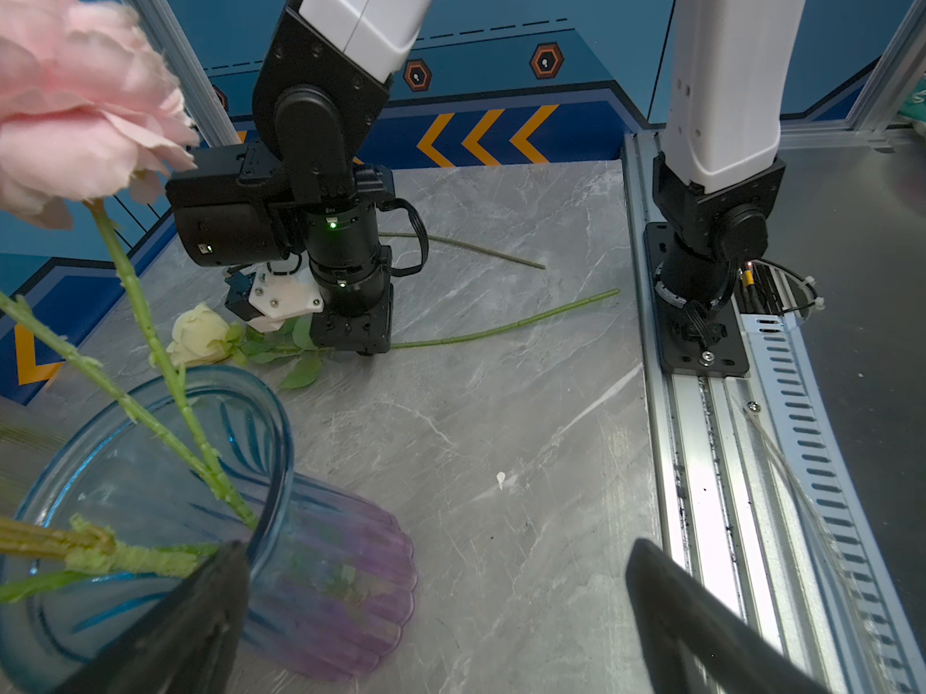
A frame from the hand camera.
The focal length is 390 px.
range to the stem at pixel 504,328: 42.7 cm.
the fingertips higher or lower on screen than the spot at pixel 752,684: Higher.
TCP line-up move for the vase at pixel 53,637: Left 11.7 cm / down 4.3 cm.
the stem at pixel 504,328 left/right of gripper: Right.
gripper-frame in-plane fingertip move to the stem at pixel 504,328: Right 7.7 cm / down 9.3 cm.
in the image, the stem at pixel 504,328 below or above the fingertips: Above.
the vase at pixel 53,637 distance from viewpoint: 12.0 cm.
